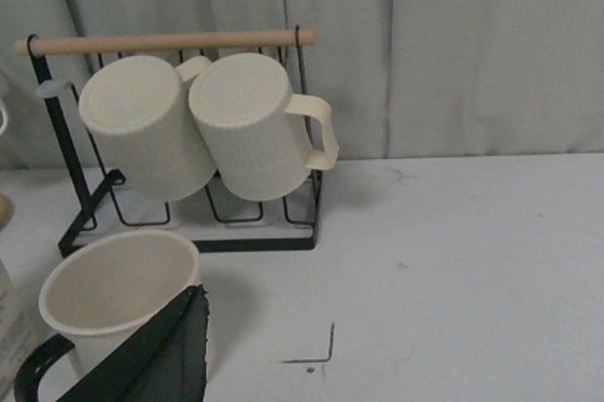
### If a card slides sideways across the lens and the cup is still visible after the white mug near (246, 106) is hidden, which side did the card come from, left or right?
right

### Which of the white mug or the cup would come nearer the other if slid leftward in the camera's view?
the white mug

